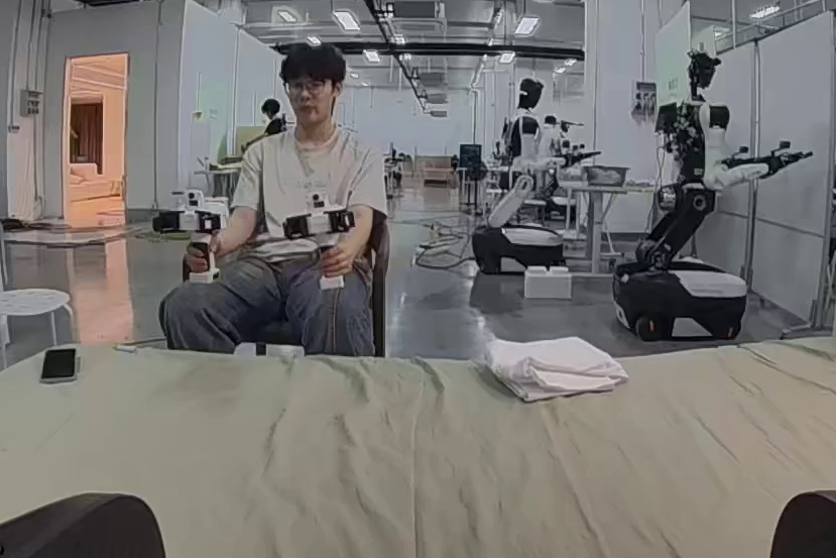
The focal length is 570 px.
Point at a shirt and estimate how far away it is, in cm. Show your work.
Location: (281, 179)
Endpoints: (232, 201), (384, 183)
Apparent size = sqrt((384 - 232)**2 + (201 - 183)**2) = 153 px
True size ~ 43.8 cm
Distance from the camera = focal length * true size / apparent size = 570 * 43.8 / 153 = 163.2 cm
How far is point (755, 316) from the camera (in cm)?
318.8
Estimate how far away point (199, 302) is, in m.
1.314
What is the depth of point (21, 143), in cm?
585.6
